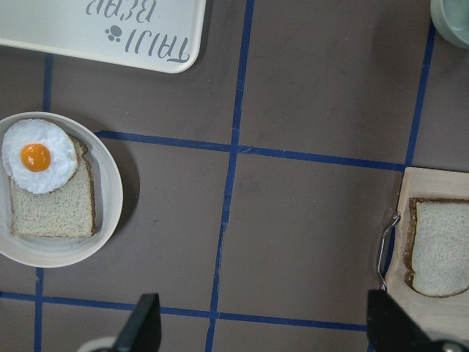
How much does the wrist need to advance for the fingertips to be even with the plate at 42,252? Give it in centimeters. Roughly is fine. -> Estimated 29 centimeters.
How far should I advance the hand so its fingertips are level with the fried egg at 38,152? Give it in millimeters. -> Approx. 263 millimeters.
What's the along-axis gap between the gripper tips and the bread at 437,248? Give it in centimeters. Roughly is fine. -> 29 centimeters ahead.
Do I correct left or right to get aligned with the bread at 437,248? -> Going by the photo, right.
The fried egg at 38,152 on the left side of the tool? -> Yes
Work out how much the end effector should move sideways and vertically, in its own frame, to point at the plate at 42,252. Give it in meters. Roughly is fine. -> To center the plate at 42,252 on the tool axis, the gripper moves 0.27 meters left and 0.08 meters down.
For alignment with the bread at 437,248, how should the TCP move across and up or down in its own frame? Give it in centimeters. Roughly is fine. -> To center the bread at 437,248 on the tool axis, the gripper moves 26 centimeters right and 7 centimeters down.
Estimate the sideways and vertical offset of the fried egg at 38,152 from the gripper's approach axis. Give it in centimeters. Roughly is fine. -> The gripper should go 25 centimeters left and 6 centimeters up.
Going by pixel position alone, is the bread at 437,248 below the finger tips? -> No.
